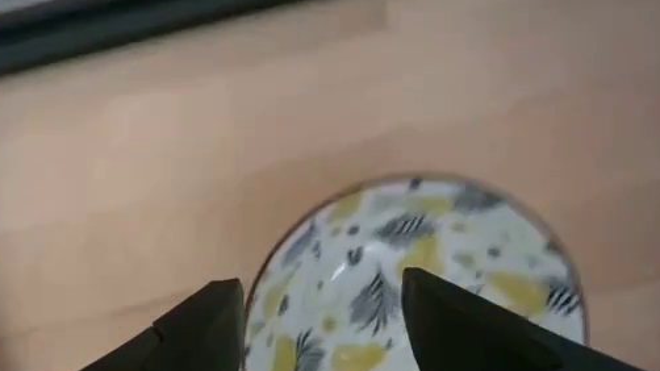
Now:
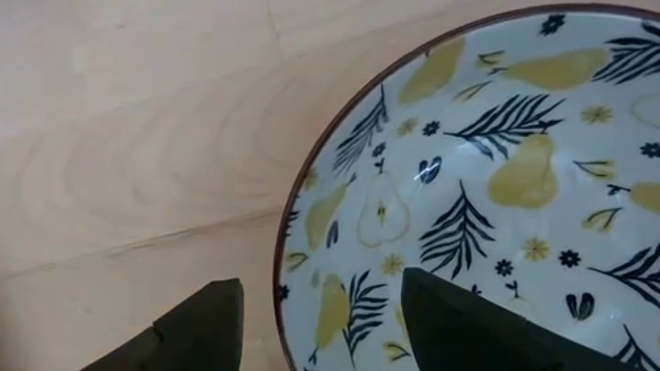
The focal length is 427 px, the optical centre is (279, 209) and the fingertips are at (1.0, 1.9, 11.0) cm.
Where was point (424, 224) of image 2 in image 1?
[351, 294]
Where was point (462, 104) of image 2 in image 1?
[373, 218]
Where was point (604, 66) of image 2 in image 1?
[456, 203]
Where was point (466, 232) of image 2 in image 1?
[382, 300]
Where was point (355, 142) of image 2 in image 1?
[297, 247]
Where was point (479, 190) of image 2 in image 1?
[391, 270]
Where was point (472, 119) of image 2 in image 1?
[381, 226]
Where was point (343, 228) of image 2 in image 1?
[292, 300]
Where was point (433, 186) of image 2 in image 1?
[357, 267]
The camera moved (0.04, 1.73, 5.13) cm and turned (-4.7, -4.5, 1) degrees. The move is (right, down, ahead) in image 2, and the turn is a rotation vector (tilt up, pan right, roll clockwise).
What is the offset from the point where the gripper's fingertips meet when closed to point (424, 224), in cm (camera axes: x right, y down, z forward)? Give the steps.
Same point in image 1: (351, 294)
Lens distortion: small
With the camera's turn undone = (351, 294) rotated by (4.7, 4.5, -1) degrees = (386, 258)
Disparity in x = 386 - 424 = -38 px
Pixels from centre = 386 - 279 = 107 px
Depth = (focal length × move right - pixels from centre × move ahead) / disparity = (427 × 0.04 - 107 × 5.13) / (-38) = (17.08 - 548.91) / (-38) = -531.83 / (-38) = 14.0 cm
Right of the camera = (x - centre x) × depth / focal length = (424 - 279) × 14.0 / 427 = 4.8 cm
Down from the camera = (y - centre y) × depth / focal length = (224 - 209) × 14.0 / 427 = 0.5 cm
Offset = (right, down, depth) - fingertips = (4.8, 0.5, 14.0) - (1.0, 1.9, 11.0) = (3.8, -1.4, 3.0) cm
Is that point where the fingertips would close? no
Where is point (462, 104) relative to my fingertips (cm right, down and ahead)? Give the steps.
Same point in image 1: (373, 218)
Lens distortion: small
With the camera's turn undone = (373, 218) rotated by (4.7, 4.5, -1) degrees = (409, 181)
Disparity in y = 181 - 104 = 77 px
Pixels from centre = 181 - 209 = -28 px
Depth = (focal length × move down - pixels from centre × move ahead) / disparity = (427 × 1.73 - (-28) × 5.13) / 77 = (738.71 - (-143.64)) / 77 = 882.35 / 77 = 11.5 cm
Right of the camera = (x - centre x) × depth / focal length = (462 - 279) × 11.5 / 427 = 4.9 cm
Down from the camera = (y - centre y) × depth / focal length = (104 - 209) × 11.5 / 427 = -2.8 cm
Offset = (right, down, depth) - fingertips = (4.9, -2.8, 11.5) - (1.0, 1.9, 11.0) = (3.9, -4.7, 0.5) cm
Is that point where the fingertips would close? no
